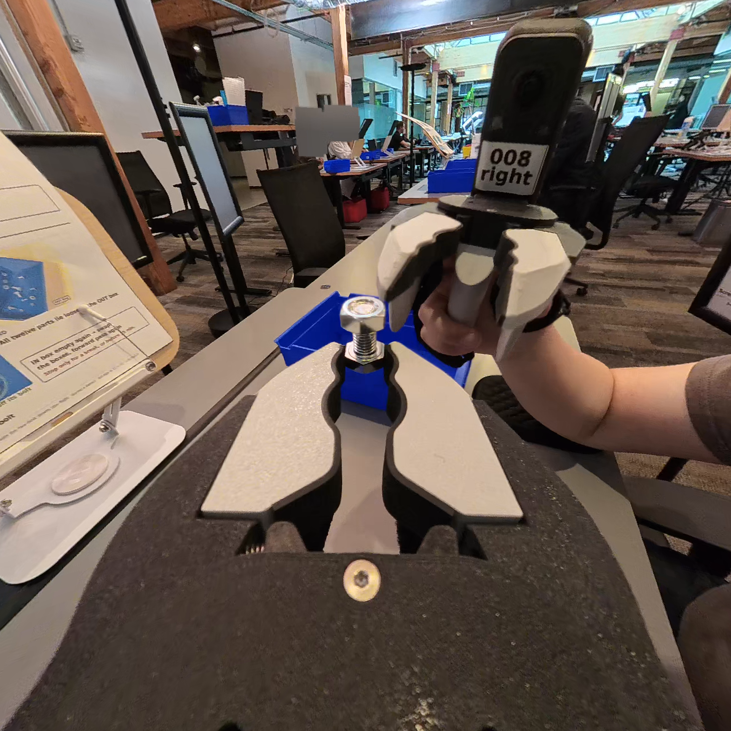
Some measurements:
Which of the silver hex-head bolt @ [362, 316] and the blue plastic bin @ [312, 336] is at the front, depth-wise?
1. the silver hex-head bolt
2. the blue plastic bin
1
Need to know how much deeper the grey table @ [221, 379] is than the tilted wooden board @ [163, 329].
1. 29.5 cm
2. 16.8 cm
2
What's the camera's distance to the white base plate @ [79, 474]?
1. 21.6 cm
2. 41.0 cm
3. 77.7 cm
2
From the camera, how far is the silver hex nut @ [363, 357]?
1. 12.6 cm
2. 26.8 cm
1
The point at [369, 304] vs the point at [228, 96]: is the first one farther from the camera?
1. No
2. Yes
1
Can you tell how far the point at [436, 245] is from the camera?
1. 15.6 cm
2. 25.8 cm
1
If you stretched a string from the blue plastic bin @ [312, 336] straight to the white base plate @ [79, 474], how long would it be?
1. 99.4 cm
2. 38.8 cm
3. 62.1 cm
2
